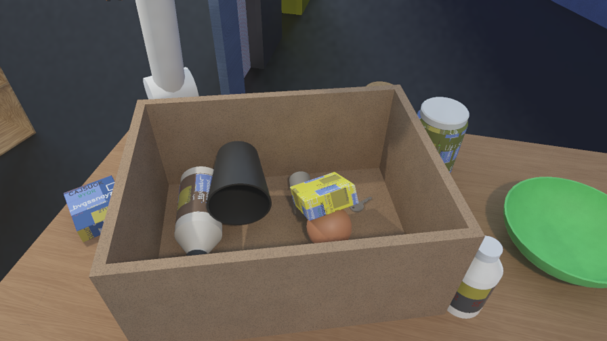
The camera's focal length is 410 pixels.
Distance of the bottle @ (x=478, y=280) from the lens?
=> 493 mm
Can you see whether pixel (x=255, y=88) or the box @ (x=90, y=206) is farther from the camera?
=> pixel (x=255, y=88)
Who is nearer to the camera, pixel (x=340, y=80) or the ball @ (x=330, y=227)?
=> the ball @ (x=330, y=227)
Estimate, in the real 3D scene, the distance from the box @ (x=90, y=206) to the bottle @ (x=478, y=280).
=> 565 mm
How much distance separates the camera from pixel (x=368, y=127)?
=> 688 mm
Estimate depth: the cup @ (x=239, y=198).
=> 634 mm
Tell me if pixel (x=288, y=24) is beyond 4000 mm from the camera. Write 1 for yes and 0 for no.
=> 0
